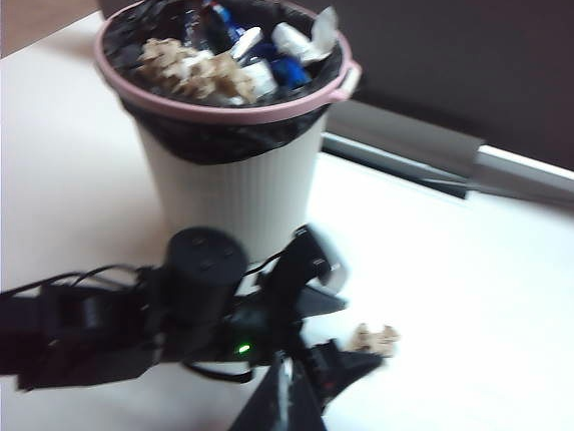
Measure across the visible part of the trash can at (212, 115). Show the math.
Actual size: about 22.4 cm
Opposite edges: (103, 74), (316, 155)
Size in pixels = sqrt((316 - 103)^2 + (155 - 74)^2) = 228 px
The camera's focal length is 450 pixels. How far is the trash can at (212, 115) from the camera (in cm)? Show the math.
Distance from the camera = focal length * actual size / size in pixels = 450 * 22.4 / 228 = 44.2 cm
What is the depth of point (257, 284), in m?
0.465
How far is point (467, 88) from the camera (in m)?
0.730
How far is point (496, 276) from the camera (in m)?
0.614
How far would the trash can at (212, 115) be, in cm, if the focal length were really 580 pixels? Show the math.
Distance from the camera = focal length * actual size / size in pixels = 580 * 22.4 / 228 = 57.0 cm
